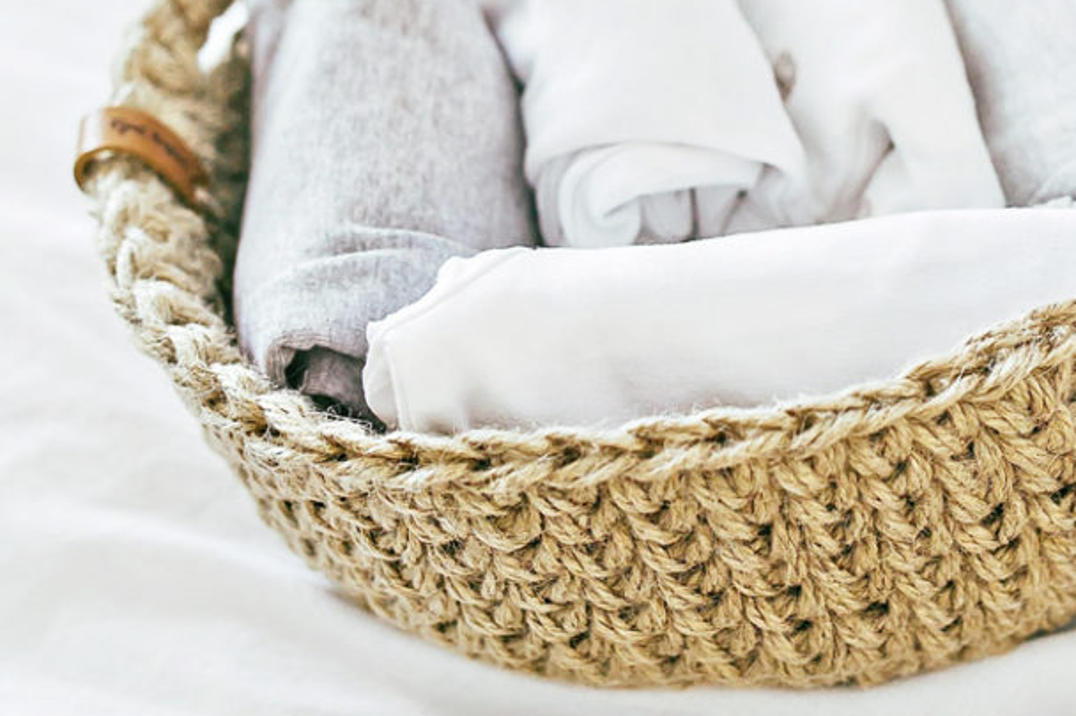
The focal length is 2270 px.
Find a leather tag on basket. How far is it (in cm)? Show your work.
Pixel: (140, 145)
Opposite edges: (82, 126), (204, 172)
Apparent size = sqrt((204 - 82)^2 + (172 - 126)^2) = 130 px
Physical size ≈ 3.0 cm
Depth = focal length * physical size / apparent size = 2270 * 3.0 / 130 = 52.4 cm
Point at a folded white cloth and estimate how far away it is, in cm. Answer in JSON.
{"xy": [731, 313], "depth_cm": 45.7}
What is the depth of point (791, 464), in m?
0.43
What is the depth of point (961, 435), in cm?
43.5
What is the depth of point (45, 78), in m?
0.66
